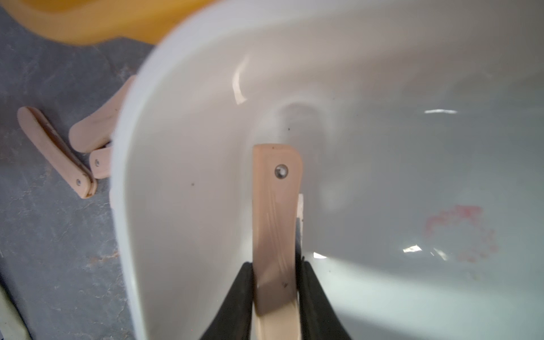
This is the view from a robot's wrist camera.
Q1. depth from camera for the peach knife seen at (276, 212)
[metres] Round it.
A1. About 0.09 metres from the camera.

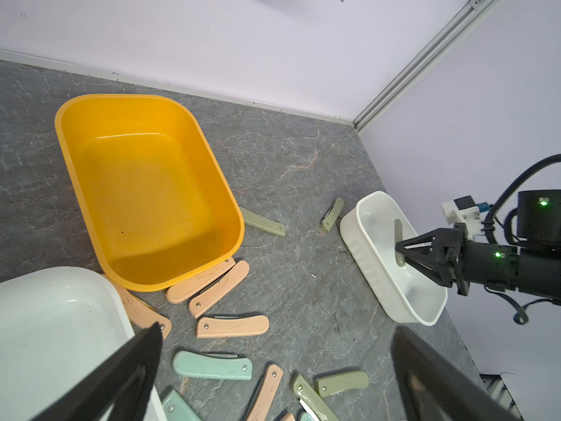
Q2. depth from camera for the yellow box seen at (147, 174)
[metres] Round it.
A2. About 0.34 metres from the camera.

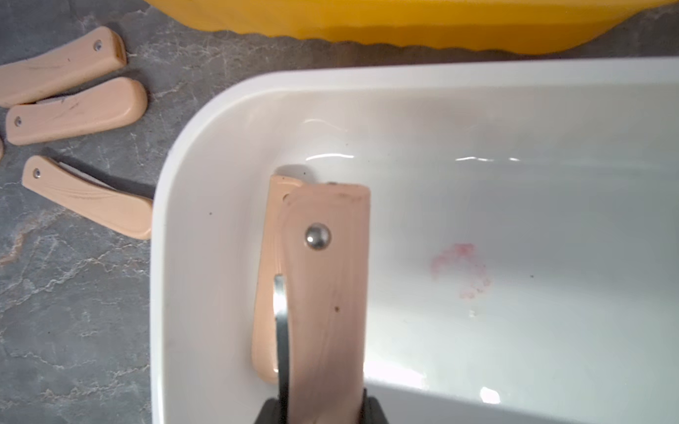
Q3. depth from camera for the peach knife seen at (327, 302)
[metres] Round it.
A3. About 0.08 metres from the camera.

